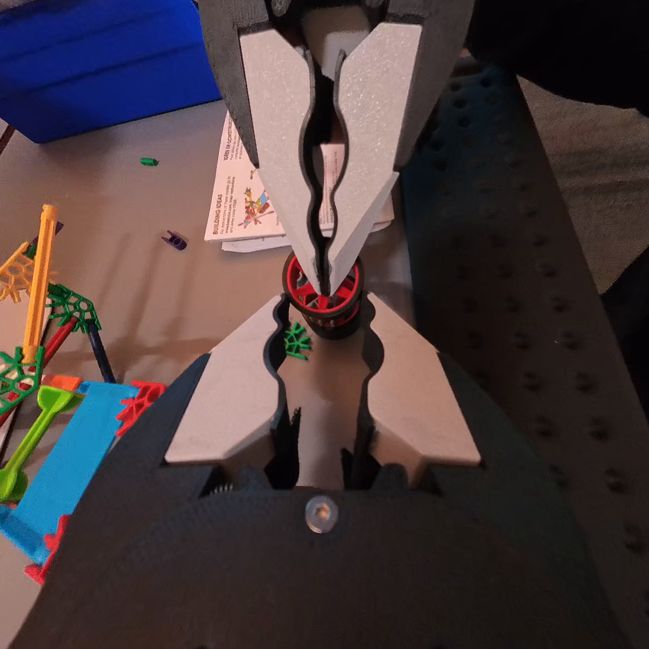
- Work out how far the surface at (561, 77) is from the grey table @ (147, 298). Use a full sentence.
- A straight line from the surface at (561, 77) to the grey table @ (147, 298) would be 370 millimeters long.
- Depth to the grey table @ (147, 298), please. Use a full sentence.
- The grey table @ (147, 298) lies at roughly 231 millimeters from the camera.
- Depth of the surface at (422, 437) from the viewer? Use a full sentence.
- The surface at (422, 437) has a depth from the camera of 66 millimeters.
- Quick one: how much further out is the surface at (561, 77) than the surface at (283, 452)? Use a full sentence.
- Along the depth axis, the surface at (561, 77) lies beyond the surface at (283, 452) by 44 millimeters.
